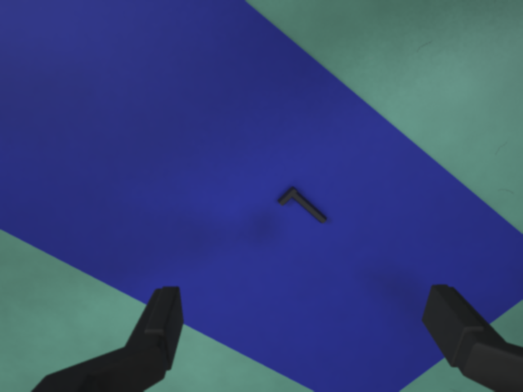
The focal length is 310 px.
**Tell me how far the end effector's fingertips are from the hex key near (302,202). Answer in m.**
Roughly 0.11 m.

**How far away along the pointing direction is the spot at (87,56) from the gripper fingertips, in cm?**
Roughly 12 cm.

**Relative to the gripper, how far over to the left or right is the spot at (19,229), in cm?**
Left 20 cm.

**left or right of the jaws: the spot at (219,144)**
Left.

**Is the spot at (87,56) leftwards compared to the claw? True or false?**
True.

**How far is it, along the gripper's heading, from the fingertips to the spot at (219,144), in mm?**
Roughly 113 mm.

